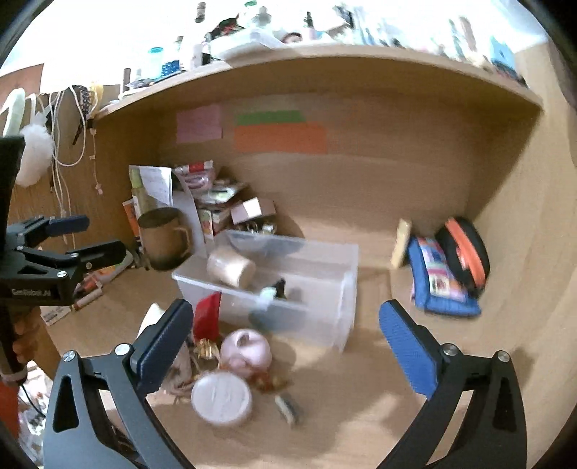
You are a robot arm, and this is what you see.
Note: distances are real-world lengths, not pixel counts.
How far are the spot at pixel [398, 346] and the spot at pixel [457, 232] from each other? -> 32.6 cm
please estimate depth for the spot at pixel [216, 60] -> 24.2 cm
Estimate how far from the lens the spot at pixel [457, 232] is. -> 29.2 cm
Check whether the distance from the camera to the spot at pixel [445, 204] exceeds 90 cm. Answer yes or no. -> no
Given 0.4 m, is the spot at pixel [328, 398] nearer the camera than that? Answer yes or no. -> yes
